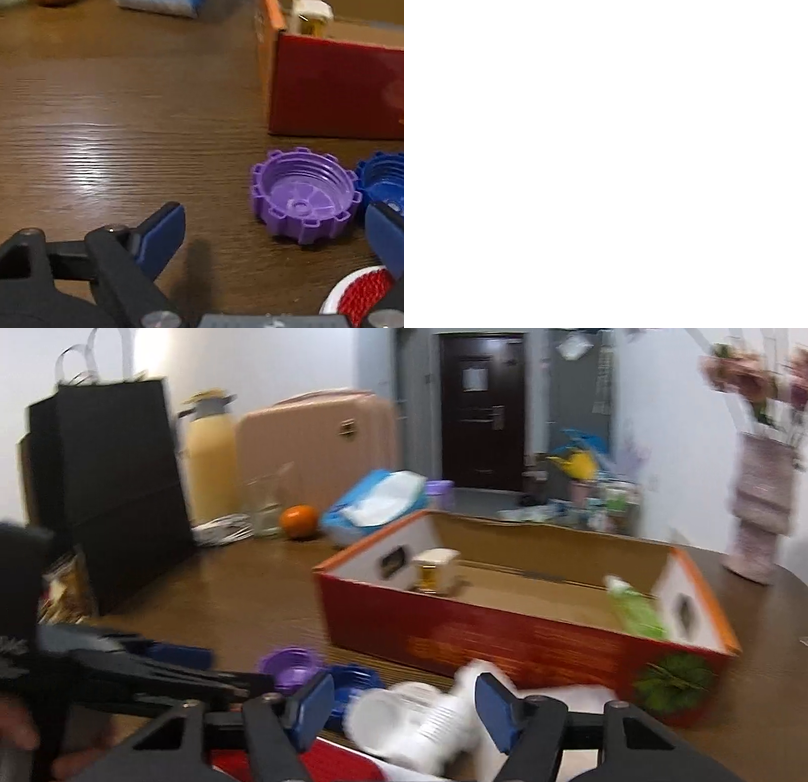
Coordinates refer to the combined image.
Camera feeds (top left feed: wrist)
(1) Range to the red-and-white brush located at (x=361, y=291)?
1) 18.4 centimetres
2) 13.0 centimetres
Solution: 2
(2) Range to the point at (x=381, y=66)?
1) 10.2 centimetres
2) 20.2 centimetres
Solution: 2
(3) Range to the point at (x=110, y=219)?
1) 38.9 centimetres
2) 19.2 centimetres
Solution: 2
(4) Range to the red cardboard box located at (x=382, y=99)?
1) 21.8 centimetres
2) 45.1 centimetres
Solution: 1
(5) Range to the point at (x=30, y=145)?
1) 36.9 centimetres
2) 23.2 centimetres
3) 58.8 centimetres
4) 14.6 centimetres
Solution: 2
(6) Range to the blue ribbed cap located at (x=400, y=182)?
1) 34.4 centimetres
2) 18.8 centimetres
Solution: 2
